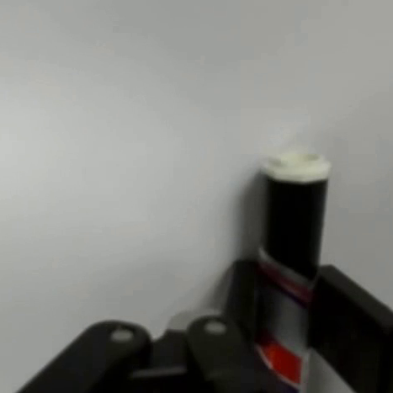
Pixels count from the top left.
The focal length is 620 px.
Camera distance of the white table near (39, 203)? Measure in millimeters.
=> It's 170 millimeters away.
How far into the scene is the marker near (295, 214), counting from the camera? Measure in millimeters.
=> About 153 millimeters from the camera.
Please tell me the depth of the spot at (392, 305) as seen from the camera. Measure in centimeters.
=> 17.3 centimeters from the camera.
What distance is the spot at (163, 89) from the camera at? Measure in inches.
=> Roughly 6.3 inches from the viewpoint.
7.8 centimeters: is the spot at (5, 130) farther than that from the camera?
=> Yes
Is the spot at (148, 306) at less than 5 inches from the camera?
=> No
